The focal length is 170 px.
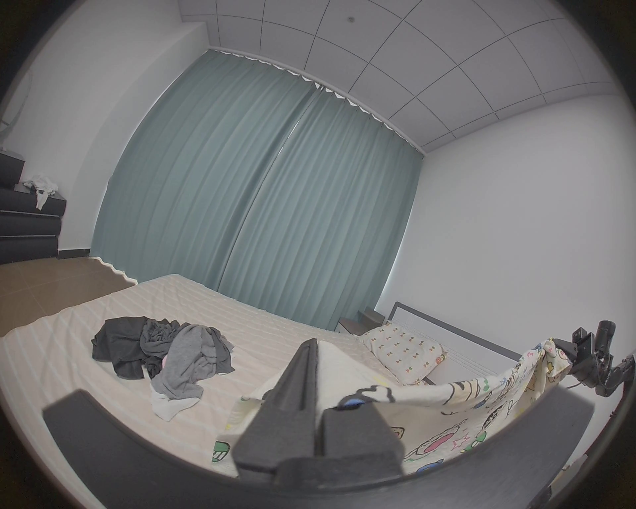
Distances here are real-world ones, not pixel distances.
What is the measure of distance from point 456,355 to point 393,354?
17.82 inches

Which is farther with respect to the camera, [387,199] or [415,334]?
[387,199]

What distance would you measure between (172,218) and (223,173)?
631mm

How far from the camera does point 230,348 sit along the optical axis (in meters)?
0.616

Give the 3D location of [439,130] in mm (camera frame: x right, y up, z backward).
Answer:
(1480, 1503, -1512)

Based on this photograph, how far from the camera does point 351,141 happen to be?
1.699m

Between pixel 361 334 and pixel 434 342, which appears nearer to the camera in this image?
pixel 434 342

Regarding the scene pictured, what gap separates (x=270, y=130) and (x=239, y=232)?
1056 mm

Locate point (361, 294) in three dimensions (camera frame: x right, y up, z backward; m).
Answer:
(0.506, -0.448, -1.885)

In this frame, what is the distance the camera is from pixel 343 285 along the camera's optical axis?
177.7cm

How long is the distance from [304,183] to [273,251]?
71.2 cm

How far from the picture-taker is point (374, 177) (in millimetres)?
1801

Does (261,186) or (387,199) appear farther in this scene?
(387,199)

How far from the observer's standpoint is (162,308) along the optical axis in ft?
2.155

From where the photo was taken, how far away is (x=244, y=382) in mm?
520

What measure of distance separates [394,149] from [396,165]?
232 millimetres

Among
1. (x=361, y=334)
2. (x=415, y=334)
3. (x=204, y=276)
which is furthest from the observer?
(x=361, y=334)

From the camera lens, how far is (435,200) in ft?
5.329

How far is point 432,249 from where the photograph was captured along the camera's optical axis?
1.469 meters

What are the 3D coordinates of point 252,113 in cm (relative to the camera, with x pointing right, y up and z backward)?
(-65.0, 143.7, -137.5)

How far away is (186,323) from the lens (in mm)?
551

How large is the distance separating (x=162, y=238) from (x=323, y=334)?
1683 mm

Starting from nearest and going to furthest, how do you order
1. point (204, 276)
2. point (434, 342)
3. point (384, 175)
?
point (434, 342), point (204, 276), point (384, 175)
